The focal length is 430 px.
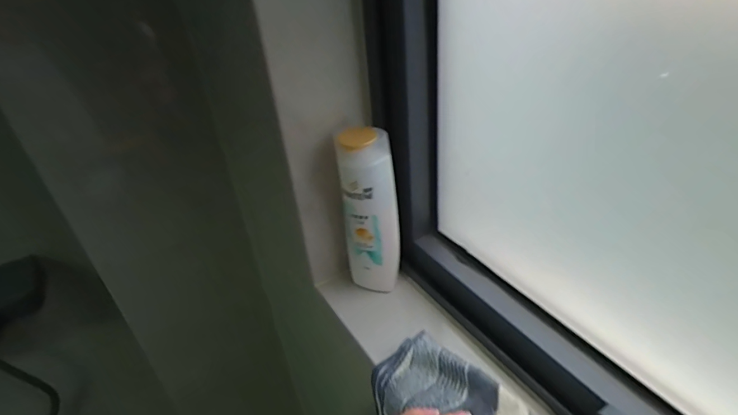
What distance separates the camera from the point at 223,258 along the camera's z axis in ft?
3.455

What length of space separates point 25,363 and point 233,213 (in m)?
0.619

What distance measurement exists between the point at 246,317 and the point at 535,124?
0.945 m

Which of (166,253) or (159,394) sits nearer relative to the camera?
(166,253)

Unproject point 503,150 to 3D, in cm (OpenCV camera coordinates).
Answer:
(15.3, -6.4, 49.2)

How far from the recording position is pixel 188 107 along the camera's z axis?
66.7cm

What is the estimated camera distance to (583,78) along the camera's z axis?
0.461 metres

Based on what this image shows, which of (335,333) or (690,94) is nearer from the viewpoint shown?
(690,94)

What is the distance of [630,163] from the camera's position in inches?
19.87

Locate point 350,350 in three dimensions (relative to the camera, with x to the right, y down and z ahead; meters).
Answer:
(-0.053, 0.419, 1.271)

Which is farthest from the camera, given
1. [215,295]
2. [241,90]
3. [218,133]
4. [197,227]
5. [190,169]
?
[215,295]

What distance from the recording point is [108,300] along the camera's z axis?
1017mm

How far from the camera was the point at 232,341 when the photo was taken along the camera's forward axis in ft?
3.877

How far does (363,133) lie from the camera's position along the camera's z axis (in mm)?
462

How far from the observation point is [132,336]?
1080 millimetres

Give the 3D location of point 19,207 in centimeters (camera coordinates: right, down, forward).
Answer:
(-62.7, -0.1, 77.6)

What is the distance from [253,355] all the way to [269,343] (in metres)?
0.056

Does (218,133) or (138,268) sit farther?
(138,268)

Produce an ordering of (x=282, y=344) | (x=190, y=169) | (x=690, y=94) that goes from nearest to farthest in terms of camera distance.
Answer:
(x=690, y=94) → (x=190, y=169) → (x=282, y=344)

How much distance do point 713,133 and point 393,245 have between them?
0.376m

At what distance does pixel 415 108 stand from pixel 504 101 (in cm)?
9.5

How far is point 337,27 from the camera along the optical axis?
60.0 centimetres

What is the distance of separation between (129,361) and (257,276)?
0.384 metres
